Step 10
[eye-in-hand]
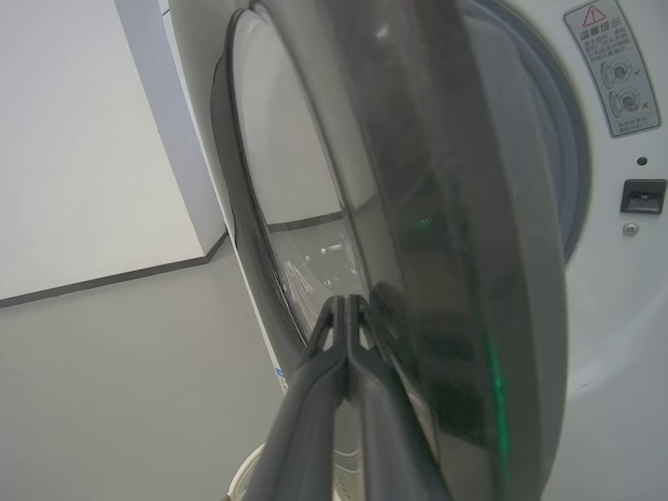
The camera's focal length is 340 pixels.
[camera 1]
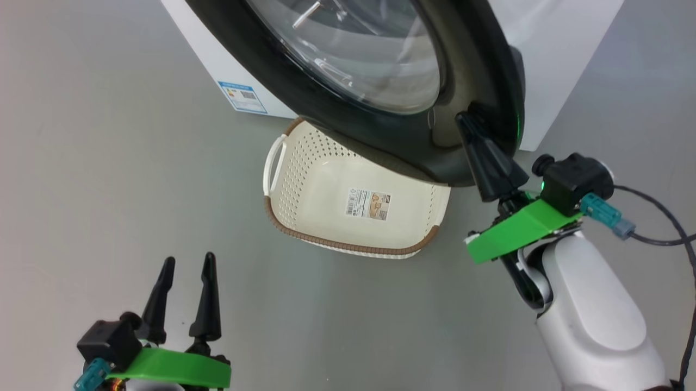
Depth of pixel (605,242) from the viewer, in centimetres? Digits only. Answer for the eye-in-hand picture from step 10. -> 21.2
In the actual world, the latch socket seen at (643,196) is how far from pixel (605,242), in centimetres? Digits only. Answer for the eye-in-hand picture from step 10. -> 3.4
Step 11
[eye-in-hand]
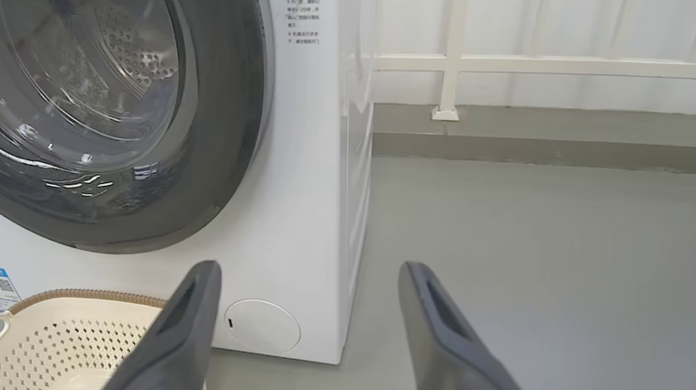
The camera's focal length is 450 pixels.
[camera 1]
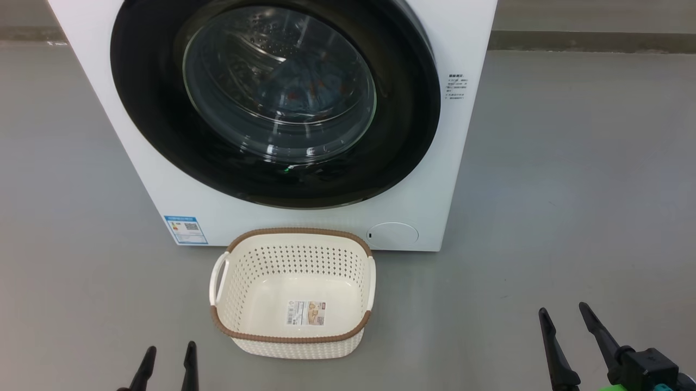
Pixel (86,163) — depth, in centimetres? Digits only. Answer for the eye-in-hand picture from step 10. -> 131.5
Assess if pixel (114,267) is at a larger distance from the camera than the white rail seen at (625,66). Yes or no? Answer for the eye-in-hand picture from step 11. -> No.
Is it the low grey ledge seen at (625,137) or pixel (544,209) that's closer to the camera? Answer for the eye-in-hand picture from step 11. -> pixel (544,209)
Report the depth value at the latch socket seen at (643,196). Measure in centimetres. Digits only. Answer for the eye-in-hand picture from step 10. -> 19.0
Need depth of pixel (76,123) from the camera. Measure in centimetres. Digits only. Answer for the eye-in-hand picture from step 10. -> 124.1
